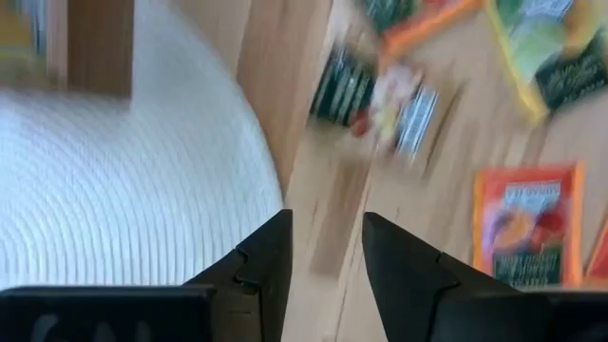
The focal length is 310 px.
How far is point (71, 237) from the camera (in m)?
0.181
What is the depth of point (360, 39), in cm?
17.1
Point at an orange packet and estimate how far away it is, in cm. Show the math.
Position in the image: (528, 199)
Edges: (474, 225), (580, 226)
Span in the image = √((580 - 474)² + (226 - 225)²) = 106 px
Physical span ≈ 6.6 cm
Depth = focal length · physical span / span in the image = 310 · 6.6 / 106 = 19.3 cm
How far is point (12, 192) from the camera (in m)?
0.177
